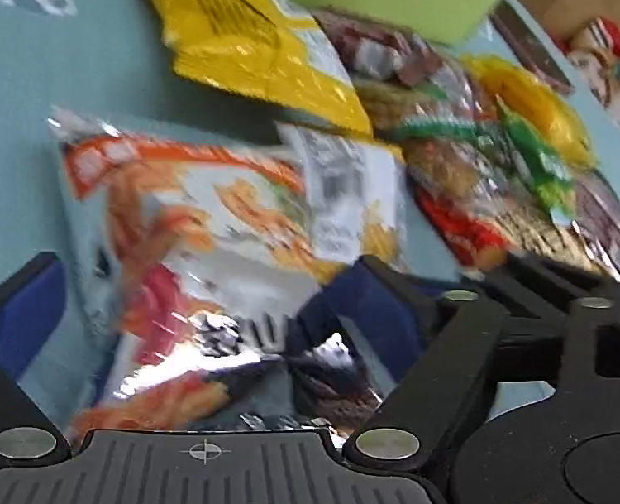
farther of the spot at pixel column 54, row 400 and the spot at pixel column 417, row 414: the spot at pixel column 54, row 400
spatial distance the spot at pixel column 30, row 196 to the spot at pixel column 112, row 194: 5.6 centimeters
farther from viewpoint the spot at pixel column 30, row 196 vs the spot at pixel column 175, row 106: the spot at pixel column 175, row 106
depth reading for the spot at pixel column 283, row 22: 26.2 centimeters
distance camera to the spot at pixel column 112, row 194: 14.9 centimeters
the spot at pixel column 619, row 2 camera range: 97.1 centimeters
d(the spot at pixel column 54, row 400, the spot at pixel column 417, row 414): 11.9 centimeters
